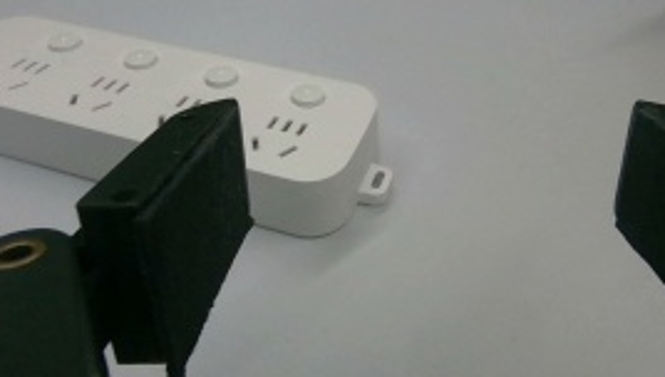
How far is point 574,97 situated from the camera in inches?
11.30

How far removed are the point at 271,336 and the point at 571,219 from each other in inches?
5.25

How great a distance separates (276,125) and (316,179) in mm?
37

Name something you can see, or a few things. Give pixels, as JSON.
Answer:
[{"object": "strip", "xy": [150, 117]}]

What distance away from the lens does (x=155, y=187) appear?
0.078 meters

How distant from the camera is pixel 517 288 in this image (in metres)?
0.200

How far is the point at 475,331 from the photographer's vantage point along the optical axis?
0.617ft

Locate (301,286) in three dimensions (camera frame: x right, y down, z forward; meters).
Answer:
(-0.011, 0.036, 0.205)

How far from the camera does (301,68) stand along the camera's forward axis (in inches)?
12.27

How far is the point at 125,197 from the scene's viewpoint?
7.8 centimetres

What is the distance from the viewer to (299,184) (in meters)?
0.202

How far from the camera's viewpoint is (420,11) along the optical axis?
0.362 meters

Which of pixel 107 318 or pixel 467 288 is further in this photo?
pixel 467 288

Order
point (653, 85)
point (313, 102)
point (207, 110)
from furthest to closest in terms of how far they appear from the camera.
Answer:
point (653, 85) → point (313, 102) → point (207, 110)

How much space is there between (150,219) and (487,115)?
233 mm

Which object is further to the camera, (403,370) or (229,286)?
(229,286)

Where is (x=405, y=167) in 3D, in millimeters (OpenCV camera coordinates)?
(35, -10, 249)

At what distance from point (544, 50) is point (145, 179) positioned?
0.996 ft
